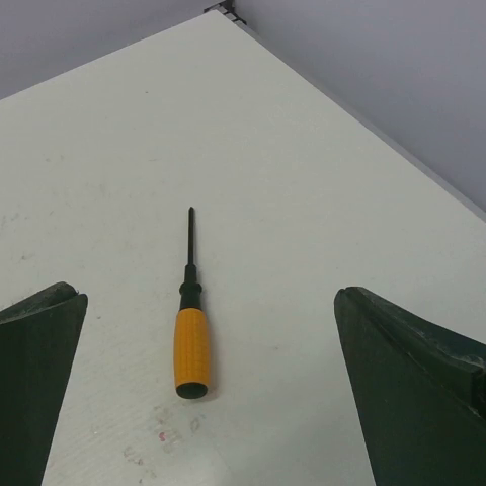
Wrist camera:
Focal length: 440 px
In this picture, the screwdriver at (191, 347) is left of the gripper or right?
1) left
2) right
1
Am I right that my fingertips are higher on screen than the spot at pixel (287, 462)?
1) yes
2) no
1
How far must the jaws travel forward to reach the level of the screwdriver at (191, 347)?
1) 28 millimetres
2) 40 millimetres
2
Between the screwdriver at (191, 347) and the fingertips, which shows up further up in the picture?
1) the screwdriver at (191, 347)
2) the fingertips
2
